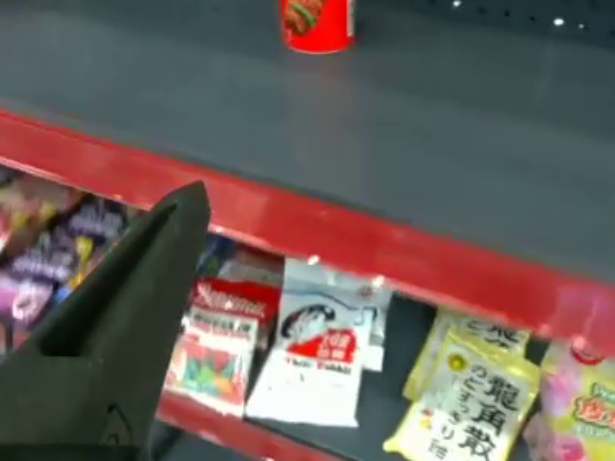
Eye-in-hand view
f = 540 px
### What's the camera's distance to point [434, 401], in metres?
0.657 metres.

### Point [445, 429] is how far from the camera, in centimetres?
63.6 centimetres.

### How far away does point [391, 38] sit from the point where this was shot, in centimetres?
49.4 centimetres.

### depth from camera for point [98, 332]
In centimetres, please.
8.9 centimetres.

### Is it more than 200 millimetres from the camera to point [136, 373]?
No.

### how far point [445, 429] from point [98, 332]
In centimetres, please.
62.3 centimetres.

